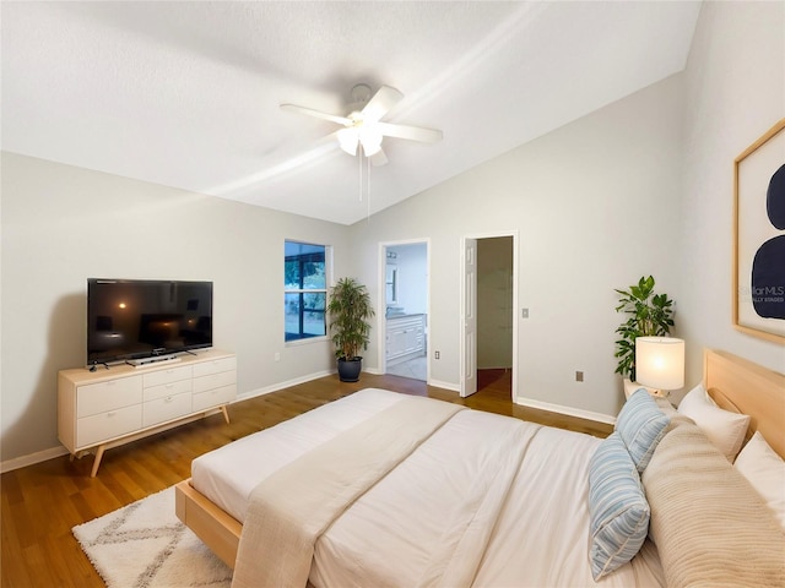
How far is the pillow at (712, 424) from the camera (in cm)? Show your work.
Opposite edges: (688, 392), (743, 444)
Actual size ≈ 31.7 cm
Size in the image = √((743 - 688)² + (444 - 392)²) = 76 px
Focal length ≈ 330 px
Distance from the camera = focal length × actual size / size in the image = 330 × 31.7 / 76 = 137.6 cm
